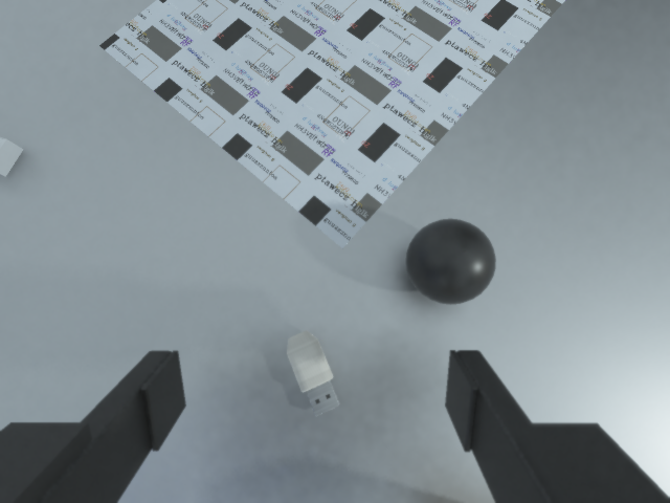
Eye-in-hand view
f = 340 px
### Can you tell how far the plug at pixel (312, 371) is from the camera?
Approximately 0.159 m.

### Depth-wise, pixel (429, 361) or the ball at pixel (450, 261): which comes first?
The ball at pixel (450, 261) sits closer.

### Estimate how far from the lens pixel (96, 377) is.
Somewhere near 0.170 m.

### How far is pixel (615, 259) from me, looking through this camera?
0.180 m or so.

### Identify whichever of pixel (339, 474) and pixel (519, 212) lies farther from the camera.
Pixel (519, 212), I'd say.

### Straight-line distance, the ball at pixel (450, 261) to the plug at pixel (312, 371)?
Roughly 0.079 m.

### What's the depth to pixel (642, 210)?
It's about 0.186 m away.

### distance camera pixel (203, 355)
Close to 0.172 m.

